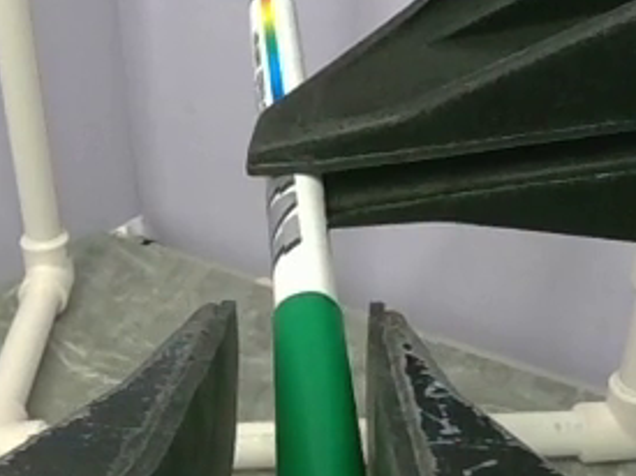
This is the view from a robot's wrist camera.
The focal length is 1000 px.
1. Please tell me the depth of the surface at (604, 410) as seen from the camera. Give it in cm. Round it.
56cm
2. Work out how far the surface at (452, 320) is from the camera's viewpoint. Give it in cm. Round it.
73cm
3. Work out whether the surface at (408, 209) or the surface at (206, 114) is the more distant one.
the surface at (206, 114)
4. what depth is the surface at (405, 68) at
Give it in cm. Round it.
17cm
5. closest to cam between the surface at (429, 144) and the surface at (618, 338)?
the surface at (429, 144)
